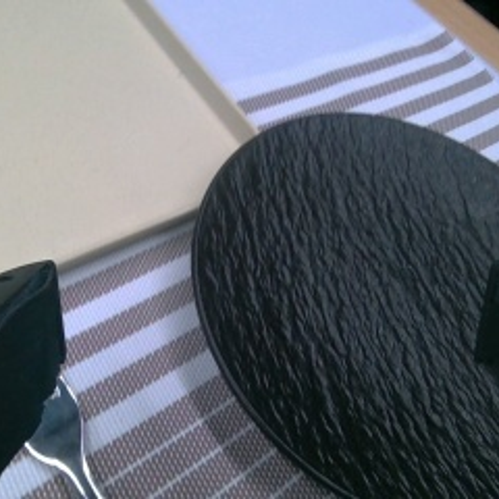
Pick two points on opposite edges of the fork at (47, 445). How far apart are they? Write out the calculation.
Physical size ≈ 1.9 cm
Endpoints: (29, 451), (81, 437)
Size in the image = √((81 − 29)² + (451 − 437)²) = 54 px
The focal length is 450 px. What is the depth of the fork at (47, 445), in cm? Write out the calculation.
Depth = focal length × physical size ÷ size in the image = 450 × 1.9 ÷ 54 = 15.8 cm
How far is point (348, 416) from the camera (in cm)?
18.0
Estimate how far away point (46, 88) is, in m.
0.259
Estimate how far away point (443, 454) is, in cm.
18.0
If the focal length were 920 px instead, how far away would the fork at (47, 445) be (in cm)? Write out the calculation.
Depth = focal length × physical size ÷ size in the image = 920 × 1.9 ÷ 54 = 32.4 cm
